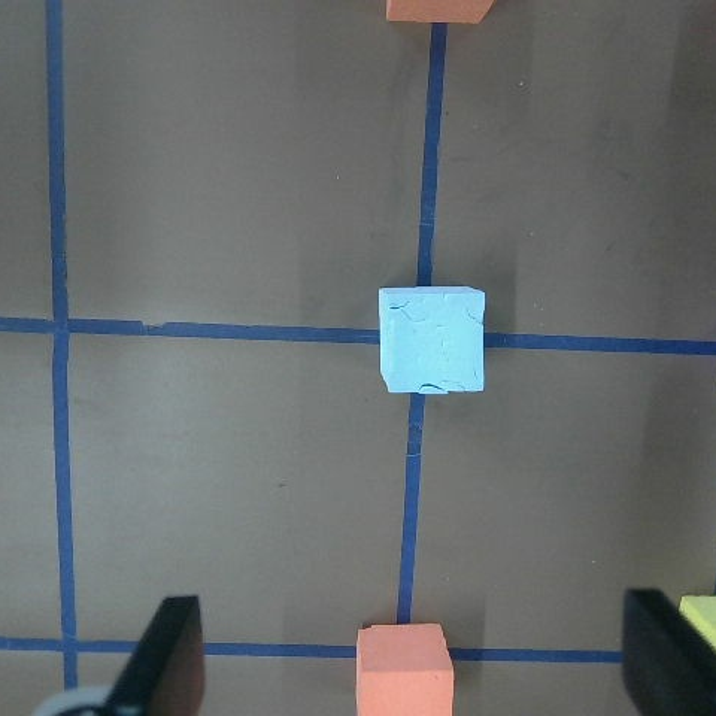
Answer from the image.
**Question:** tcp to the grid located at (418,463) along the approach axis, how far
**Answer:** 32.8cm

**Question:** Is the grid located at (418,463) left or right of the gripper, and by how much?
**Answer:** 3.1cm right

